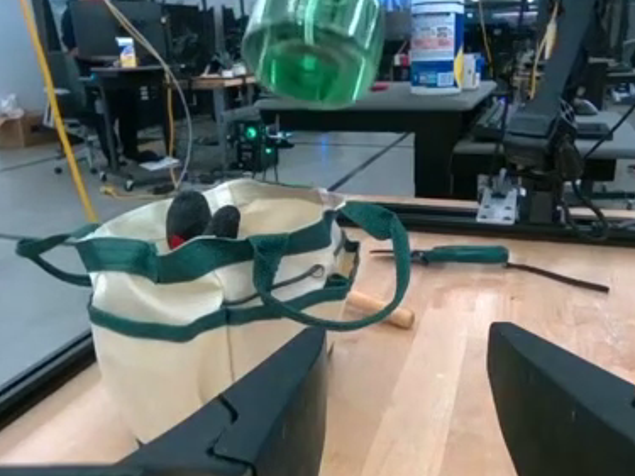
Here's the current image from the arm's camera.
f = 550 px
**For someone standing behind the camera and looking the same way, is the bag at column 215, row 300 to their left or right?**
Left

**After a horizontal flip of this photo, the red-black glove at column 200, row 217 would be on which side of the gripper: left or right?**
Right

